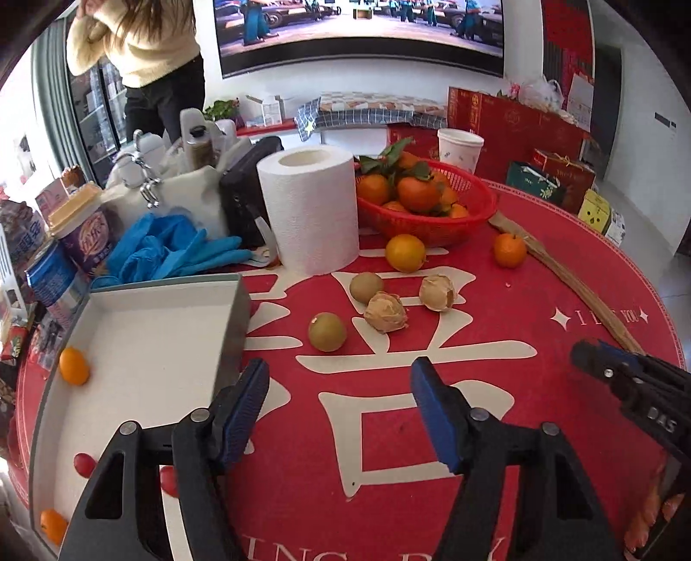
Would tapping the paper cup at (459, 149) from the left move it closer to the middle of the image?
no
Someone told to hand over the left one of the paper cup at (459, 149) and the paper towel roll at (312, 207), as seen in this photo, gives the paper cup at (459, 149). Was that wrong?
yes
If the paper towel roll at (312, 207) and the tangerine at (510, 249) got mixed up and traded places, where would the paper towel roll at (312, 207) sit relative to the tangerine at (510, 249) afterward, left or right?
right
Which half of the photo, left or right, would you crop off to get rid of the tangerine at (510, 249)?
right
